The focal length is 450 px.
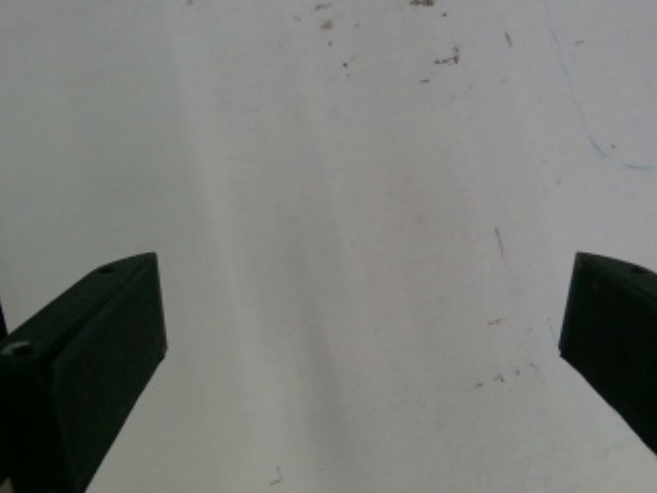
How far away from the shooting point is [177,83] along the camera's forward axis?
216mm

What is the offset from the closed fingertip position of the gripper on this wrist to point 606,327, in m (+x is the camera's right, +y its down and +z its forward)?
(0.046, 0.007, -0.027)

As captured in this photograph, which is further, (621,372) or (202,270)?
(202,270)

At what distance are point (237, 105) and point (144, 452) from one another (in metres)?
0.171

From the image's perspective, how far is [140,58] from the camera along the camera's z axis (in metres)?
0.216

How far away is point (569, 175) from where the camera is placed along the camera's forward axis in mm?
232

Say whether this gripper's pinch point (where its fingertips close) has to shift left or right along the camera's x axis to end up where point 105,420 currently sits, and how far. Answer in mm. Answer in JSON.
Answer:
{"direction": "left", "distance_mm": 43}

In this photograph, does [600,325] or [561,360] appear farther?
[561,360]

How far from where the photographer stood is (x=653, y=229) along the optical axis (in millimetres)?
234

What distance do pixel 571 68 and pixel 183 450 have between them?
0.274m

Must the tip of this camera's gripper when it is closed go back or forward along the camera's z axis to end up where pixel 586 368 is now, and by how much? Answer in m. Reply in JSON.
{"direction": "back", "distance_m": 0.020}

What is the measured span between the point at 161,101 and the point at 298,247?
0.321ft

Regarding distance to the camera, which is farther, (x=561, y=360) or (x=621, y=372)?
(x=561, y=360)

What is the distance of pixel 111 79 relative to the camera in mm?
214

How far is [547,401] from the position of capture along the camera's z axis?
22.3cm

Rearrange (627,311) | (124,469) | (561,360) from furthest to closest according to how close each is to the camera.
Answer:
1. (561,360)
2. (124,469)
3. (627,311)

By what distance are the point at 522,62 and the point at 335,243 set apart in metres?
0.137

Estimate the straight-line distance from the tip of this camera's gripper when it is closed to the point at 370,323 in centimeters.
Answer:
11.0

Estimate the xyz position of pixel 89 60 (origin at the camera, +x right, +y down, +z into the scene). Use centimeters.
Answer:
(-11.6, -9.0, 21.3)

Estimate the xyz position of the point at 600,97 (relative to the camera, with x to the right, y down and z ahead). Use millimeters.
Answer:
(143, -79, 236)

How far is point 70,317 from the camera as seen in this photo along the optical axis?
0.069 metres

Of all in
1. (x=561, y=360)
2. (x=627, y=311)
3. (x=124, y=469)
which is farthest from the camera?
(x=561, y=360)

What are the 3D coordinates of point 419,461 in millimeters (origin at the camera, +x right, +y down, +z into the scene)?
(44, 104, 215)

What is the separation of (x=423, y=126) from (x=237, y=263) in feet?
0.380

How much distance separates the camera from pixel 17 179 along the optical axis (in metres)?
0.207

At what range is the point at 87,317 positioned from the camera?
0.070m

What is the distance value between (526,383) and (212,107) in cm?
20.7
